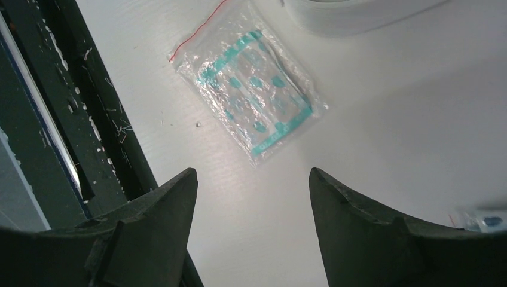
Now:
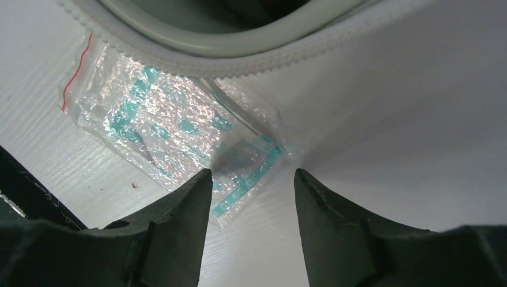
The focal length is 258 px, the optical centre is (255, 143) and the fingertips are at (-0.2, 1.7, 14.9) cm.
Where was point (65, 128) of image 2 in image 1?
[165, 74]
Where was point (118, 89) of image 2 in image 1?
[216, 50]
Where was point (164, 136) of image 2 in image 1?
[237, 86]
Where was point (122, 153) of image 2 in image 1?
[203, 96]
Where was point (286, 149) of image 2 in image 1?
[316, 108]
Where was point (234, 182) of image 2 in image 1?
[275, 126]
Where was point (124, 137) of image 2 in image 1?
[208, 84]
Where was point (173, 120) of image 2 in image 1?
[246, 75]
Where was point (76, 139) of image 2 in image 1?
[170, 83]
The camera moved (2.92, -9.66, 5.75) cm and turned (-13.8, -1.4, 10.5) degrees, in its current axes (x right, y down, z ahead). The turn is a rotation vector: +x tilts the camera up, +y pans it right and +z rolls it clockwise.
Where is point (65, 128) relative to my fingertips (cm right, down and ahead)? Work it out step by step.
Match in image 1: (165, 74)
Lens distortion: small
With the camera's turn undone = (165, 74) rotated by (13.8, 1.4, -10.5) degrees = (146, 22)
Parallax in y = 22 − 128 = -106 px
Pixels from centre = 22 − 143 = -121 px
Depth = (focal length × move down − pixels from centre × move ahead) ÷ parallax = (258 × (-9.66) − (-121) × 5.75) ÷ (-106) = (-2492.28 − (-695.75)) ÷ (-106) = -1796.53 ÷ (-106) = 16.9 cm
Right of the camera ≈ -12.7 cm
Down from the camera ≈ -1.0 cm
From the fingertips = (right, down, depth) − fingertips = (-12.7, -1.0, 16.9) − (-0.2, 1.7, 14.9) = (-12.5, -2.7, 2.0) cm
Would the fingertips close on that exact spot? no
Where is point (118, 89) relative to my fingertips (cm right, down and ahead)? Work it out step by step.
Match in image 1: (216, 50)
Lens distortion: small
With the camera's turn undone = (216, 50) rotated by (13.8, 1.4, -10.5) degrees = (194, -18)
Parallax in y = -18 − 89 = -107 px
Pixels from centre = -18 − 143 = -161 px
Depth = (focal length × move down − pixels from centre × move ahead) ÷ parallax = (258 × (-9.66) − (-161) × 5.75) ÷ (-107) = (-2492.28 − (-925.75)) ÷ (-107) = -1566.53 ÷ (-107) = 14.6 cm
Right of the camera ≈ -7.9 cm
Down from the camera ≈ -3.1 cm
From the fingertips = (right, down, depth) − fingertips = (-7.9, -3.1, 14.6) − (-0.2, 1.7, 14.9) = (-7.7, -4.8, -0.3) cm
Would the fingertips close on that exact spot? no
